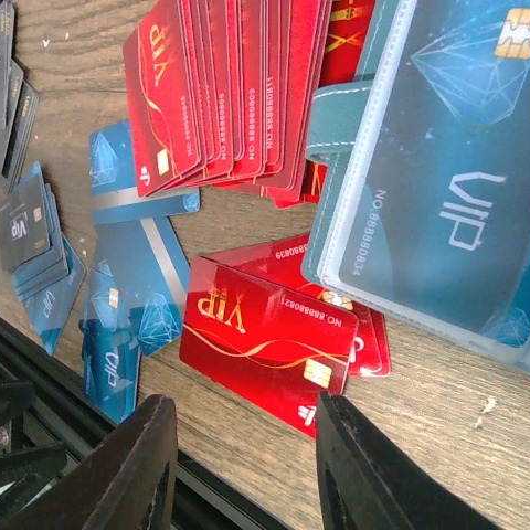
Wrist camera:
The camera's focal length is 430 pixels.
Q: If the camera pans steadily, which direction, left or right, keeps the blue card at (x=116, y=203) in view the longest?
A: Left
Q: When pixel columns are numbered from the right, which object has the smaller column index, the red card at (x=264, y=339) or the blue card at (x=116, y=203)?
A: The red card
